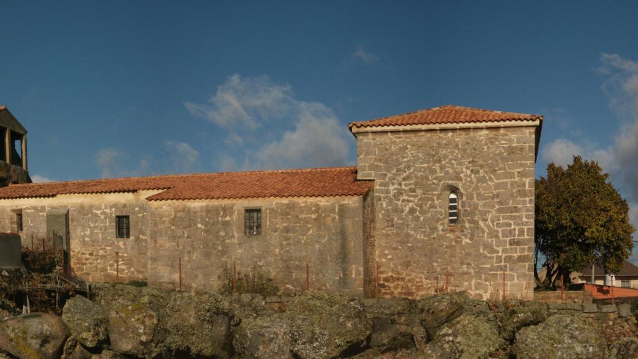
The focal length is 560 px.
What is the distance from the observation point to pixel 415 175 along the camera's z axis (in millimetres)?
20188

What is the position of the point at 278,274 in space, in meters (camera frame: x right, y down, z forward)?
(-1.44, 3.40, 19.94)

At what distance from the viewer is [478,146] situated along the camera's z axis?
19.9m

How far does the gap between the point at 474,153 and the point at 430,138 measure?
5.36 feet

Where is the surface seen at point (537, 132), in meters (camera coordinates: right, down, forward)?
(7.94, -1.71, 20.23)

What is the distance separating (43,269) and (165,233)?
564 centimetres

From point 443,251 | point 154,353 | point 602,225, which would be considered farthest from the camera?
point 602,225

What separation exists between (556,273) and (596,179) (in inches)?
196

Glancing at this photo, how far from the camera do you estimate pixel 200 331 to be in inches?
665

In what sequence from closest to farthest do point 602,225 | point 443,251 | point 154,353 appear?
point 154,353, point 443,251, point 602,225

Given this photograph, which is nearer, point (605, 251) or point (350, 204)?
point (350, 204)

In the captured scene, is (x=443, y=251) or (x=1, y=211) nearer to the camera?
(x=443, y=251)

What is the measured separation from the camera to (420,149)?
20266mm

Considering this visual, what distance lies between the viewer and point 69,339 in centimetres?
1717

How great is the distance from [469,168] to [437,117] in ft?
7.43

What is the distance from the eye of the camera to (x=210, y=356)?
670 inches

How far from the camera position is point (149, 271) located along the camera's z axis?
2150 centimetres

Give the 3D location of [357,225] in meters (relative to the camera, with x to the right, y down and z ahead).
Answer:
(1.34, 1.57, 19.09)

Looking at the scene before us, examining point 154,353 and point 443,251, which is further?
point 443,251

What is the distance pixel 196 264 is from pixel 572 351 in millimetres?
12934

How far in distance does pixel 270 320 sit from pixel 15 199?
602 inches

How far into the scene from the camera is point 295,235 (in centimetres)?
1991

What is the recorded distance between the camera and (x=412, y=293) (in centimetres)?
1983
